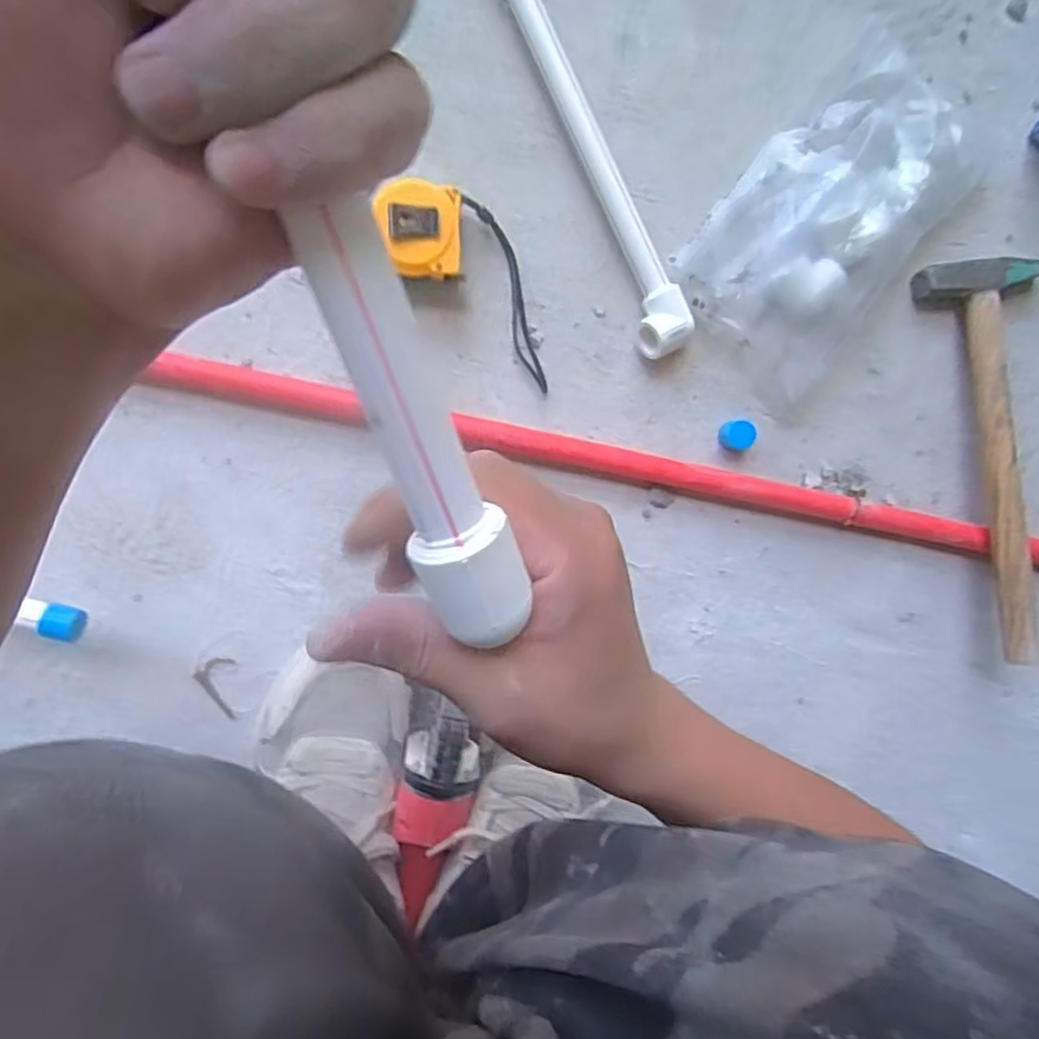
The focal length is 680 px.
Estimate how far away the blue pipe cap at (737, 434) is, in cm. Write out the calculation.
Endpoints: (717, 436), (757, 436)
Physical size ≈ 3.1 cm
Size in the image = 757 - 717 = 40 px
Distance from the camera = focal length × physical size / size in the image = 680 × 3.1 / 40 = 52.7 cm
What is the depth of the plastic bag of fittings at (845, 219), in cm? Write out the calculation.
Endpoints: (932, 85), (726, 343)
Physical size ≈ 24.4 cm
Size in the image = √((932 - 726)² + (343 - 85)²) = 330 px
Distance from the camera = focal length × physical size / size in the image = 680 × 24.4 / 330 = 50.3 cm
